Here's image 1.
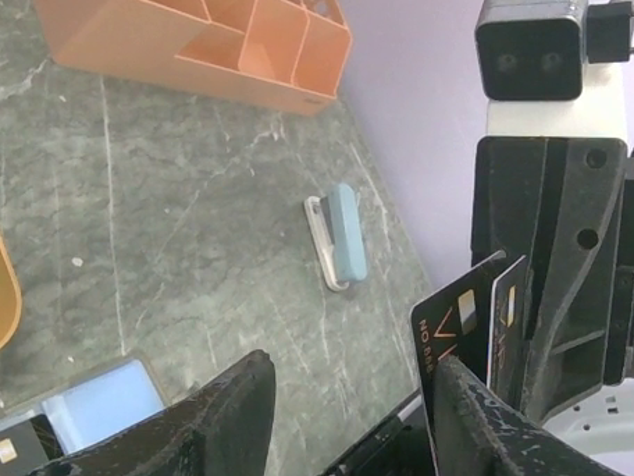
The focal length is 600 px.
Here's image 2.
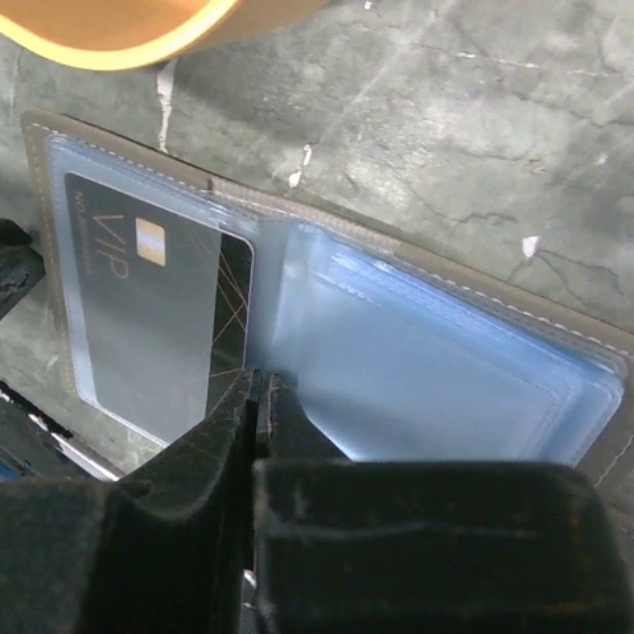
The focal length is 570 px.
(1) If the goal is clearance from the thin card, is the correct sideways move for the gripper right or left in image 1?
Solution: left
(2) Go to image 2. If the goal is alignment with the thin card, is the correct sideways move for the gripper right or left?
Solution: left
